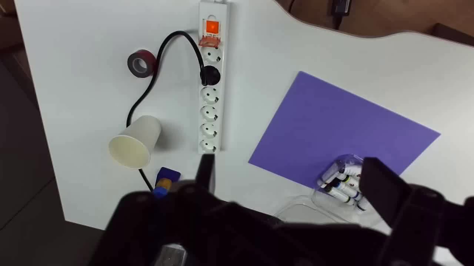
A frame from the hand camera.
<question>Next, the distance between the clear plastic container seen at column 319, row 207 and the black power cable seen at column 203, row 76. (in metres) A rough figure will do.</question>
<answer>0.46 m</answer>
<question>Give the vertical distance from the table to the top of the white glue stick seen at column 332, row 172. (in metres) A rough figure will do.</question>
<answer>0.03 m</answer>
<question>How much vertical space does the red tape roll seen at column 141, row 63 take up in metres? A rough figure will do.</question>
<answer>0.03 m</answer>
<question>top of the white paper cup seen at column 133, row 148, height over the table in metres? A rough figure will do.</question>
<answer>0.11 m</answer>
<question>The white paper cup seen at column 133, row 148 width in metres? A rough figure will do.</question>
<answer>0.08 m</answer>
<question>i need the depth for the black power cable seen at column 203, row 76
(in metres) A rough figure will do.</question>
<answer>0.50 m</answer>
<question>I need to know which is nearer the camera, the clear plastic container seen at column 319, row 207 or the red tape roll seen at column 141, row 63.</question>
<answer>the red tape roll</answer>
